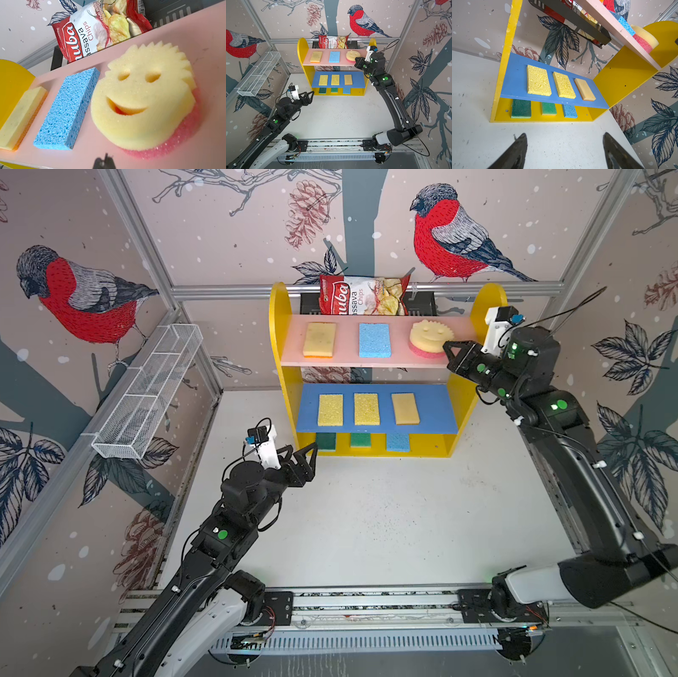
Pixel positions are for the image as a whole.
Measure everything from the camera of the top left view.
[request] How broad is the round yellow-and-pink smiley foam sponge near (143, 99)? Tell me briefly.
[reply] About 8.8 cm.
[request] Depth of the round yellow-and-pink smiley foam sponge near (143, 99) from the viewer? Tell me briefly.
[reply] 14.2 cm, roughly.
